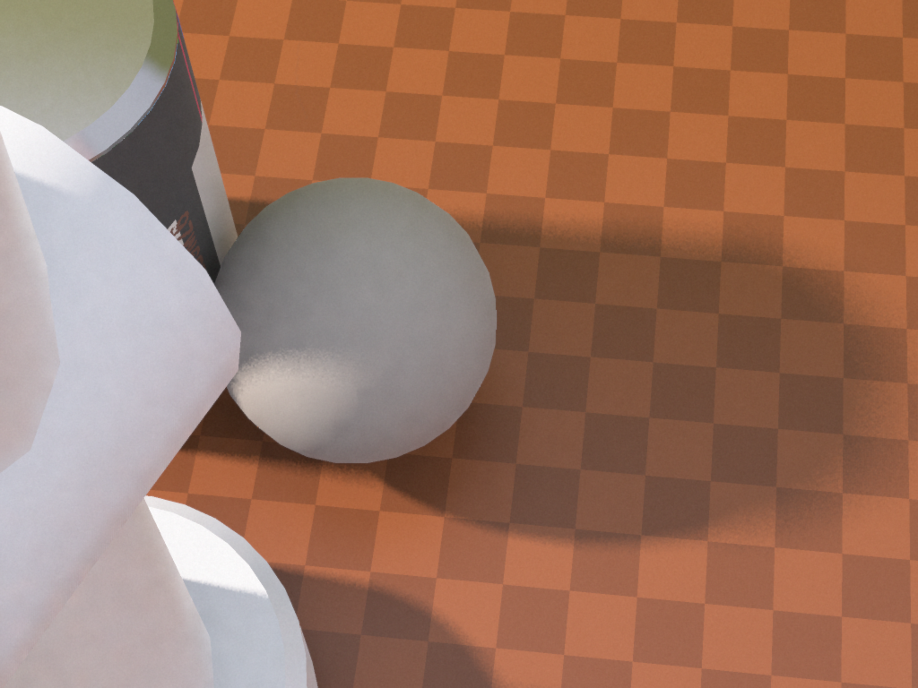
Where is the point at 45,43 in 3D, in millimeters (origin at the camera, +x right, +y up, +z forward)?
(-84, 61, 345)

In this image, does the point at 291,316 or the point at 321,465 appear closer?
the point at 291,316

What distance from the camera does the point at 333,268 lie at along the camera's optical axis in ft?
1.21

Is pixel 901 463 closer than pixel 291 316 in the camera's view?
No

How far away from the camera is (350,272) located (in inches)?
14.48

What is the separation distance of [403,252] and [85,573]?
0.14 meters

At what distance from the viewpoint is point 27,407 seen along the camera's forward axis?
0.22 meters

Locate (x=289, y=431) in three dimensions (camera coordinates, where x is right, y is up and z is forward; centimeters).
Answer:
(-3.8, -2.0, 38.2)

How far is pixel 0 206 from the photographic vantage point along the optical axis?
0.636ft

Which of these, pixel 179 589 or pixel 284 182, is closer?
pixel 179 589

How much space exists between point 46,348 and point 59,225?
19 mm

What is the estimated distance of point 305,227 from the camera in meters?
0.38

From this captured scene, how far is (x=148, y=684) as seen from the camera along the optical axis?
31.2 centimetres

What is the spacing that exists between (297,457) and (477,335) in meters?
0.07

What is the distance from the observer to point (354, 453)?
0.39 metres

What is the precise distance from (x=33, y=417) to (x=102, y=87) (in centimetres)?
12.9

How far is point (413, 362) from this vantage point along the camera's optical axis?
0.37 m

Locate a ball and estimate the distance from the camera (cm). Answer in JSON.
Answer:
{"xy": [357, 320], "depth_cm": 36.6}
